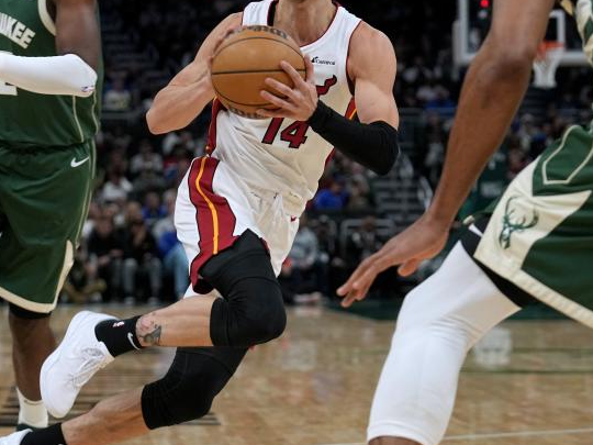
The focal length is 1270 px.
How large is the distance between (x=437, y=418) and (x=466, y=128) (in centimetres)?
64

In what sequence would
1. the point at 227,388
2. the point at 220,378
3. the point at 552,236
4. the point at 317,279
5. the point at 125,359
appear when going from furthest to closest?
the point at 317,279
the point at 125,359
the point at 227,388
the point at 220,378
the point at 552,236

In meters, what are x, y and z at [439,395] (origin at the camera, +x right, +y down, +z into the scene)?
(0.32, 0.38, 2.85)

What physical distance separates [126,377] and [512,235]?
6459 mm

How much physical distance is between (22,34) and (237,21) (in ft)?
3.16

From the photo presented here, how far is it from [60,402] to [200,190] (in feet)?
2.89

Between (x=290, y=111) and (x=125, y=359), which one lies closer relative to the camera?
(x=290, y=111)

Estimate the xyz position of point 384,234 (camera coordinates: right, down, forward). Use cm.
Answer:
(132, 18, 1908)

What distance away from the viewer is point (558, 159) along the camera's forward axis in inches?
113

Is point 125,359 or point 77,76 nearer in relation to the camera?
point 77,76

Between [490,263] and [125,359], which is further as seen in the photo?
[125,359]

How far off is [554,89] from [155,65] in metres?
8.22

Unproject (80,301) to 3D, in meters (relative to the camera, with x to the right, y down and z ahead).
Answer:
(-2.96, 1.09, 17.40)

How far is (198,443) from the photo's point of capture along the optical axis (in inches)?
239

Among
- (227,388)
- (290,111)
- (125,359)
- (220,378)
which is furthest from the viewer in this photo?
(125,359)

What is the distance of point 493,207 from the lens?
3001mm

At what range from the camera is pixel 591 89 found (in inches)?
996

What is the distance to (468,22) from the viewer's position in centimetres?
1616

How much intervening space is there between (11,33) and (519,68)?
2.81 m

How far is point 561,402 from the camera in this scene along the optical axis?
7674 millimetres

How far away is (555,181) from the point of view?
2.83 m

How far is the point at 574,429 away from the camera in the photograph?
6.62 metres

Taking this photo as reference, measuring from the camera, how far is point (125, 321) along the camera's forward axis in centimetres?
437
